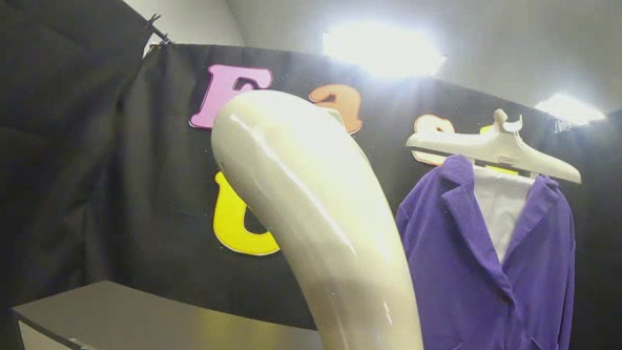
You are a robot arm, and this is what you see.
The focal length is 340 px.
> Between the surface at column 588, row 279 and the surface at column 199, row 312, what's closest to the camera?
The surface at column 199, row 312 is the nearer one.
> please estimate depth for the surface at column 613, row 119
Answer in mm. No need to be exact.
902 mm or so.
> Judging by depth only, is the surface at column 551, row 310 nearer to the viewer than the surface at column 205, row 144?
Yes.
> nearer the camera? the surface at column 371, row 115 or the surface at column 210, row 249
The surface at column 210, row 249 sits closer.
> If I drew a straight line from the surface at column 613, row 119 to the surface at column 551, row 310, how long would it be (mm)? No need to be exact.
It comes to 962 mm.
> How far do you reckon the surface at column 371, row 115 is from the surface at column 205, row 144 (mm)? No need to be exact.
It comes to 630 mm.
